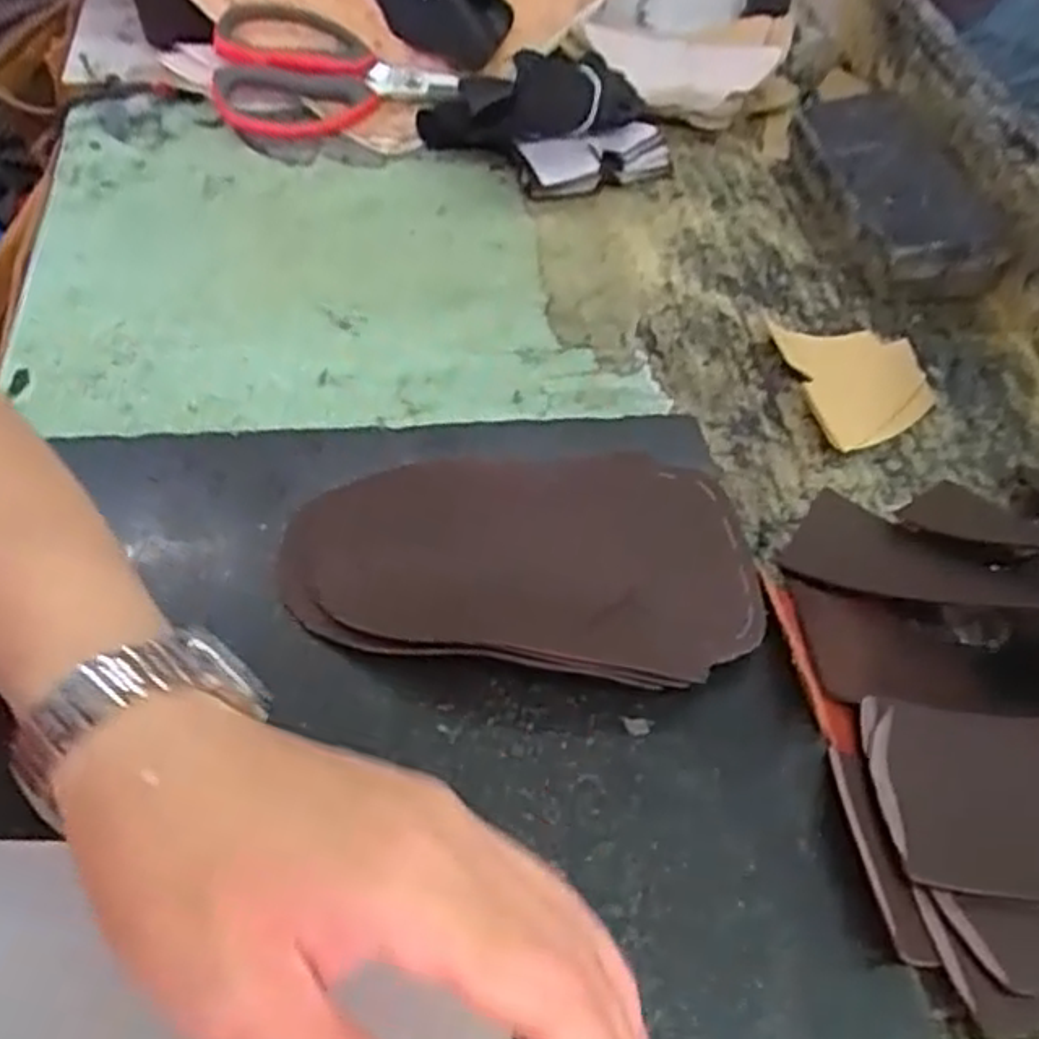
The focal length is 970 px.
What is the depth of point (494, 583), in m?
0.356
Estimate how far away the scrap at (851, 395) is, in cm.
50.6
